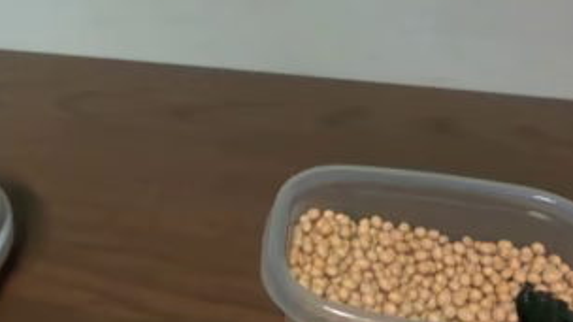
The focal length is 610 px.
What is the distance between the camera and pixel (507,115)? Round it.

around 0.59 m

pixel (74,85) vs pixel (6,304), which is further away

pixel (74,85)

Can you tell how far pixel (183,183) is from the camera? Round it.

around 0.44 m

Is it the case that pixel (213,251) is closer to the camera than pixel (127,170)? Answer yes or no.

yes

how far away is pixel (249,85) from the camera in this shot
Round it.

around 0.60 m

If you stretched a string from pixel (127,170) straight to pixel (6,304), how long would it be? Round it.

around 0.15 m

